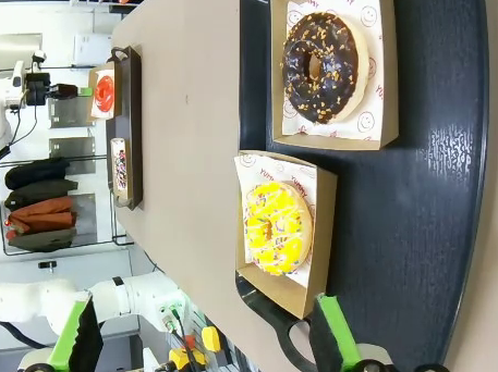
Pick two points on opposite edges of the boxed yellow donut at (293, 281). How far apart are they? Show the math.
Actual size ≈ 15.0 cm
Opposite edges: (276, 303), (286, 155)
Apparent size = √((286 − 276)² + (303 − 155)²) = 148 px
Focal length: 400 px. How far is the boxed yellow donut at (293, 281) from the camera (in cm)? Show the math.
Depth = focal length × actual size / apparent size = 400 × 15.0 / 148 = 40.5 cm
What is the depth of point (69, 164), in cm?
415.1
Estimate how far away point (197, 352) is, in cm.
103.6
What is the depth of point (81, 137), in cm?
415.7
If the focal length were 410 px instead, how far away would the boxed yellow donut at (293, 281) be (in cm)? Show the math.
Depth = focal length × actual size / apparent size = 410 × 15.0 / 148 = 41.6 cm
